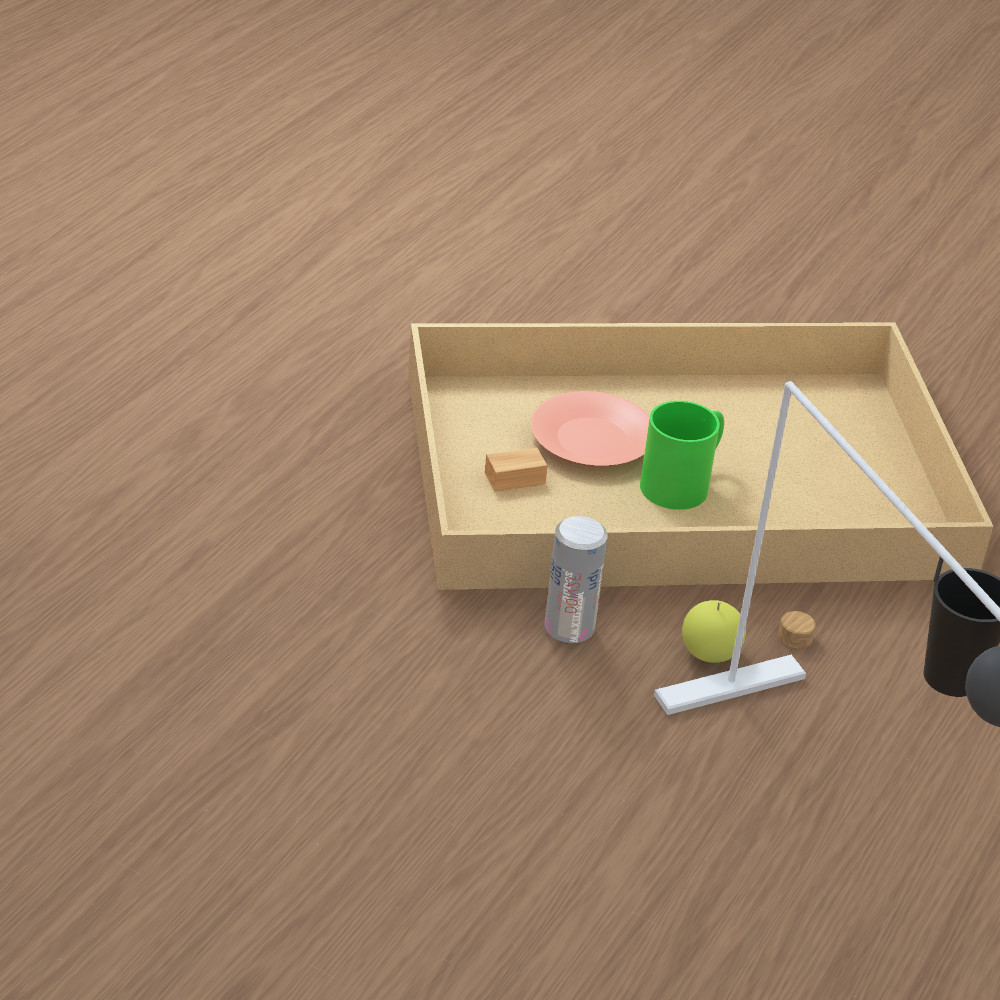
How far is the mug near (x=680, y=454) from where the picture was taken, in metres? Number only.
2.26
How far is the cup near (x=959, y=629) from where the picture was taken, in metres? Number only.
1.66
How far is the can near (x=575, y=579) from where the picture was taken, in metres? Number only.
2.06
